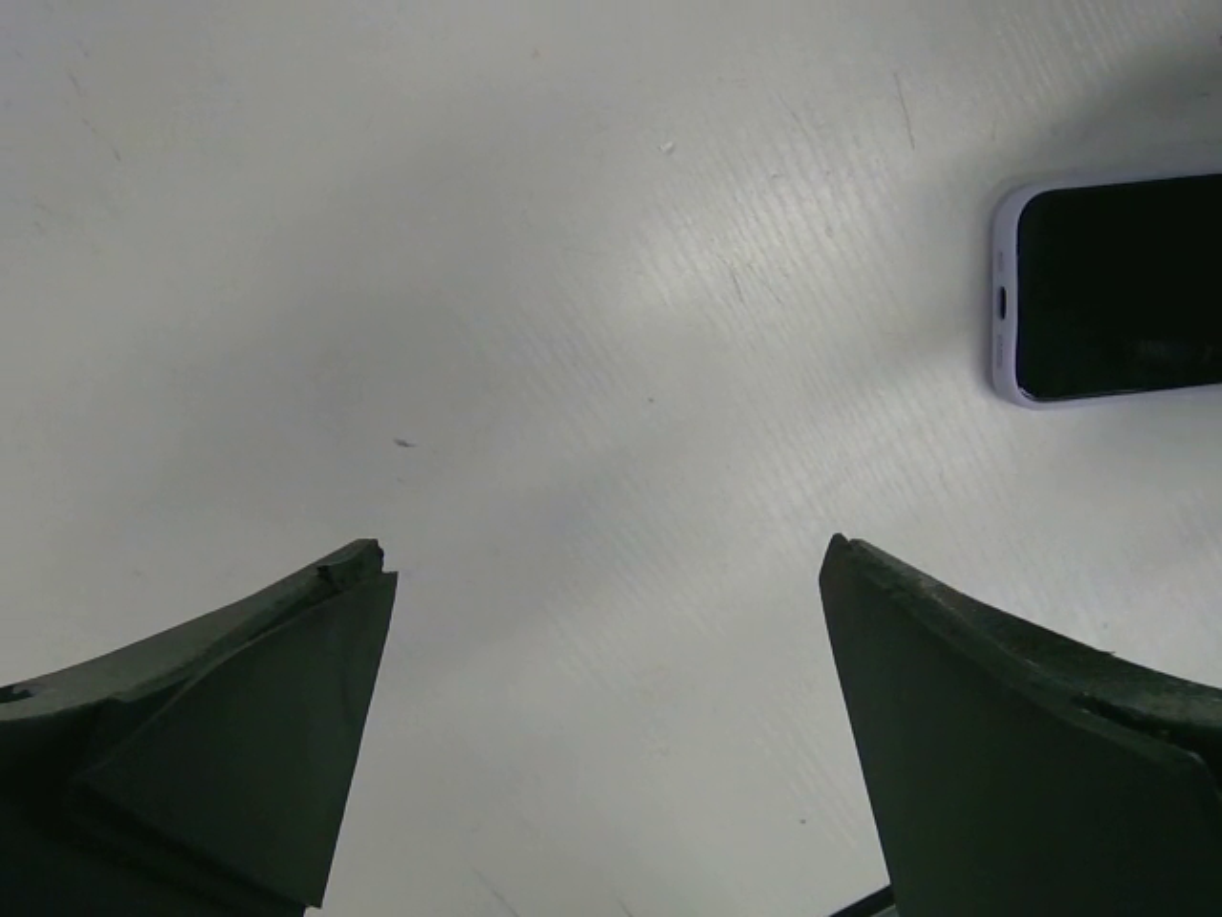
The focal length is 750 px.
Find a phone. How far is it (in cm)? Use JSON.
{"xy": [1104, 266], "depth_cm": 24.8}
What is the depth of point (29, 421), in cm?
25.9
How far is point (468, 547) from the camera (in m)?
0.273
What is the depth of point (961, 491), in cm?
27.1
